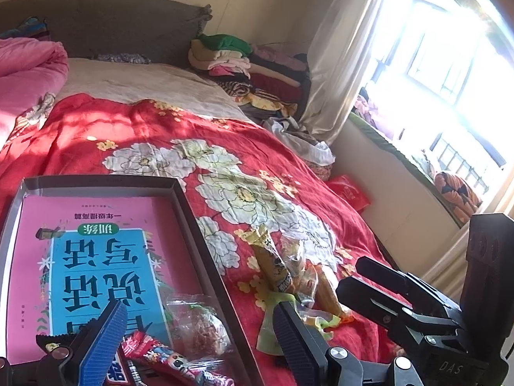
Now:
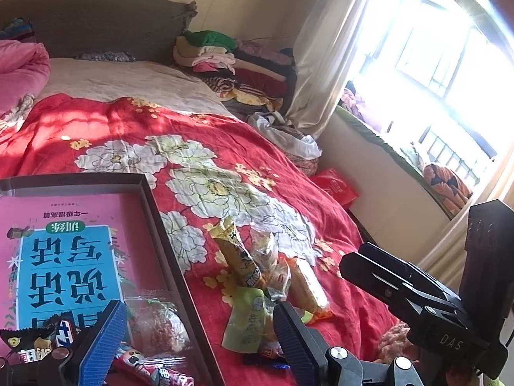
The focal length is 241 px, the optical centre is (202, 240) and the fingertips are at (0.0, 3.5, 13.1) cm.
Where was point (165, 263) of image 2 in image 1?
[202, 268]
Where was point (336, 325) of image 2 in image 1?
[357, 329]
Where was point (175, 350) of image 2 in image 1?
[218, 353]
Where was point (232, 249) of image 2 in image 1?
[267, 255]
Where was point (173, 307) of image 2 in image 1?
[214, 312]
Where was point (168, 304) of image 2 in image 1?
[209, 308]
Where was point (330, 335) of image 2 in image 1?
[352, 339]
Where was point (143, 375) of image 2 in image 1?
[188, 378]
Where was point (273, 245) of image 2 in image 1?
[303, 251]
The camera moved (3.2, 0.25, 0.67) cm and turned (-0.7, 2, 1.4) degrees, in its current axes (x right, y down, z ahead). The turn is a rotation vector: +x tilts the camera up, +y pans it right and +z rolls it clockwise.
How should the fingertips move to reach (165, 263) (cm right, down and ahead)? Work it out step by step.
Match in image 1: (202, 268)
Lens distortion: small
Without the rotation = (202, 268) rotated by (0.7, -2, -1.4) degrees = (194, 265)
Shift in x = 194 − 165 = 29 px
Pixels from centre = 194 − 202 = -8 px
Depth = (focal length × move right − pixels from centre × move ahead) / shift = (241 × 3.2 − (-8) × 0.67) / 29 = (771.2 − (-5.36)) / 29 = 776.56 / 29 = 26.8 cm
Right of the camera = (x − centre x) × depth / focal length = (165 − 202) × 26.8 / 241 = -4.1 cm
Down from the camera = (y − centre y) × depth / focal length = (263 − 240) × 26.8 / 241 = 2.6 cm
Offset = (right, down, depth) − fingertips = (-4.1, 2.6, 26.8) − (0.0, 3.5, 13.1) = (-4.1, -0.9, 13.7) cm
If I closed now, would that point be between the fingertips? no
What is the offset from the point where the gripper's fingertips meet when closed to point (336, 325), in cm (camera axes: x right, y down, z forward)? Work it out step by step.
Match in image 1: (357, 329)
Lens distortion: too large to triangulate
Estimated depth ≈ 28.3 cm
Right of the camera ≈ 18.6 cm
Down from the camera ≈ 11.8 cm
Offset = (right, down, depth) − fingertips = (18.6, 11.8, 28.3) − (0.0, 3.5, 13.1) = (18.6, 8.3, 15.2) cm
If I closed now, would that point be between the fingertips? no
